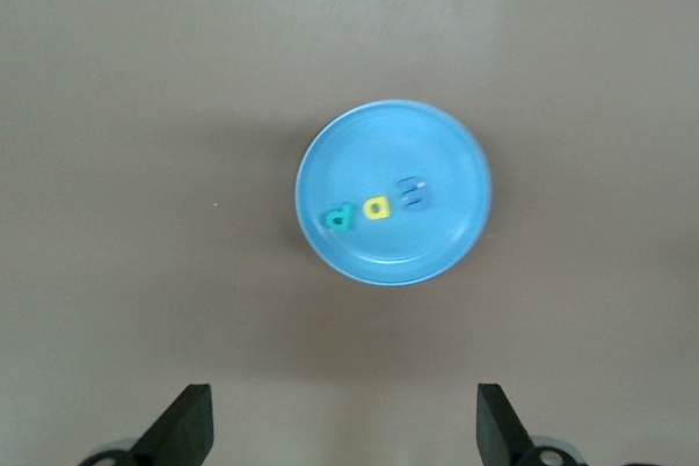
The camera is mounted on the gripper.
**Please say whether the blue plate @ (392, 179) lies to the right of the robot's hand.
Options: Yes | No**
Yes

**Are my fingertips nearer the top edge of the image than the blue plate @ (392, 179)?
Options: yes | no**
no

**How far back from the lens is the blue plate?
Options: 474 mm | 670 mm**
474 mm

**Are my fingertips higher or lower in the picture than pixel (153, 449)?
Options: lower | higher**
higher

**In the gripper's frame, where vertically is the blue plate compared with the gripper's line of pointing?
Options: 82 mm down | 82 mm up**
82 mm up

